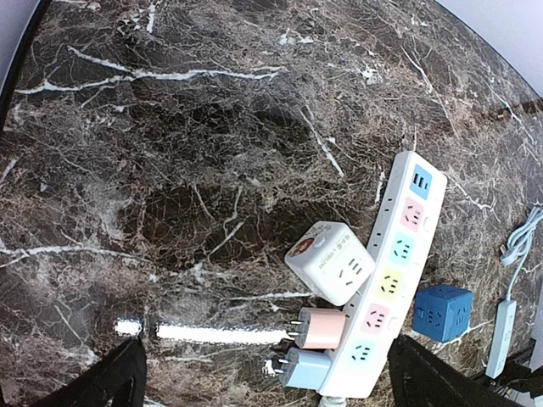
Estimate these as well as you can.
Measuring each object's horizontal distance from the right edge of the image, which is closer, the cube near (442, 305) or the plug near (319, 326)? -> The cube.
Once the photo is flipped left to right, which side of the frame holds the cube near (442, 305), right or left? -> Left.
